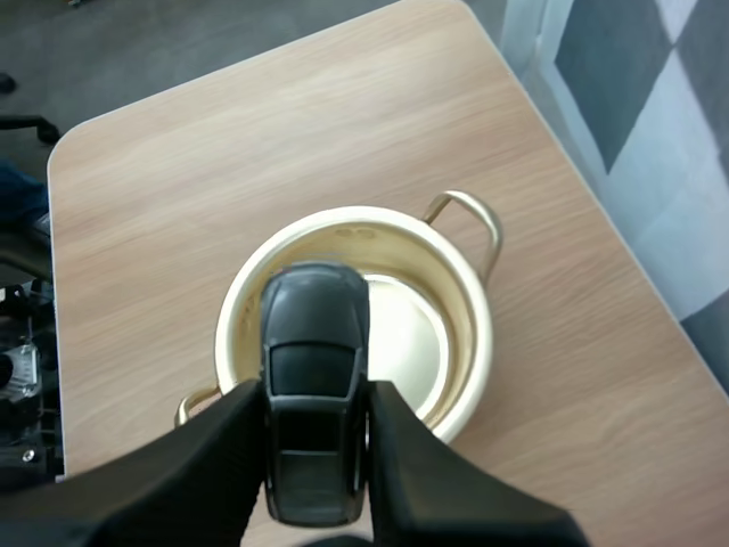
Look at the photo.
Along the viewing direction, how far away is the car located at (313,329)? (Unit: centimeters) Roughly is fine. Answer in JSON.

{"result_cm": 10}

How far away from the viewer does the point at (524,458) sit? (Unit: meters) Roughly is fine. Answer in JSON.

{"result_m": 0.31}

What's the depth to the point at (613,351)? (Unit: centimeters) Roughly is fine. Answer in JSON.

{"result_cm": 33}

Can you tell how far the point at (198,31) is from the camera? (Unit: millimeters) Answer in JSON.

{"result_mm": 1615}

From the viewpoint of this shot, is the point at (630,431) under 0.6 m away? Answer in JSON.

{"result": true}

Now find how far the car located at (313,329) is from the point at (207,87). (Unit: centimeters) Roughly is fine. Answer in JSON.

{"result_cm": 48}

